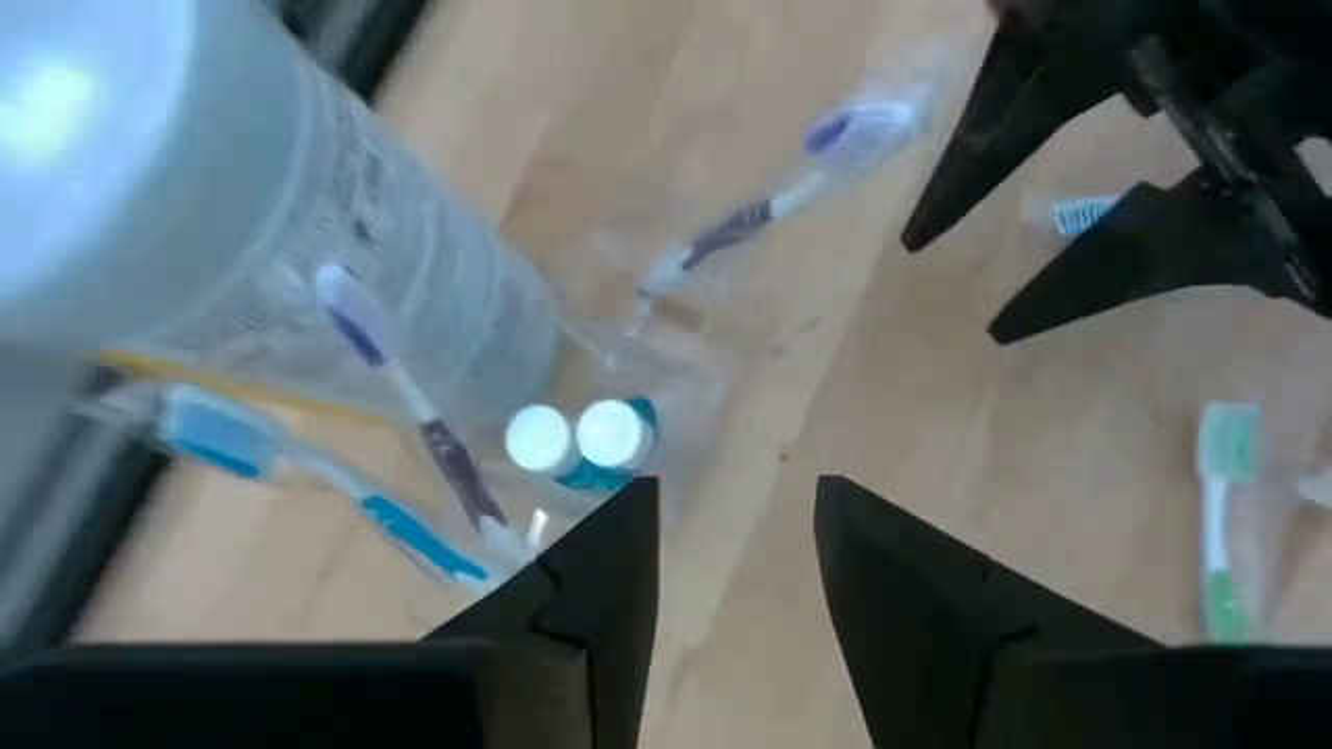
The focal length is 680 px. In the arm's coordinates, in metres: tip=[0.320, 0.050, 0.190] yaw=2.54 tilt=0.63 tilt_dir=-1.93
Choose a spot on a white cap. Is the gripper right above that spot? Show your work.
White cap: pixel (617, 435)
Spot straight below the gripper: (771, 536)
Offset right in the picture ~ -0.046 m
Offset up in the picture ~ 0.030 m
Picture right, in the arm's axes = (cos(yaw), sin(yaw)) = (cos(2.54), sin(2.54)) = (-0.824, 0.566)
Picture up, in the arm's axes = (-sin(yaw), cos(yaw)) = (-0.566, -0.824)
Move = offset right * picture right + offset up * picture up = -0.046 * (-0.824, 0.566) + 0.030 * (-0.566, -0.824) = (0.021, -0.051) m
Target = tip + move = (0.320, 0.050) + (0.021, -0.051) = (0.341, -0.001) m
Length of the move = sqrt(0.021**2 + (-0.051)**2) = 0.055 m
Lined up (within 0.02 m)? 0.055 >= 0.02, so no
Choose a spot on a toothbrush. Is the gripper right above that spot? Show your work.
Toothbrush: pixel (1233, 419)
Spot straight below the gripper: (771, 536)
Offset right in the picture ~ 0.181 m
Offset up in the picture ~ 0.043 m
Picture right, in the arm's axes = (cos(yaw), sin(yaw)) = (cos(2.54), sin(2.54)) = (-0.824, 0.566)
Picture up, in the arm's axes = (-sin(yaw), cos(yaw)) = (-0.566, -0.824)
Move = offset right * picture right + offset up * picture up = 0.181 * (-0.824, 0.566) + 0.043 * (-0.566, -0.824) = (-0.173, 0.067) m
Target = tip + move = (0.320, 0.050) + (-0.173, 0.067) = (0.147, 0.117) m
Length of the move = sqrt((-0.173)**2 + 0.067**2) = 0.186 m
Lined up (within 0.02 m)? 0.186 >= 0.02, so no
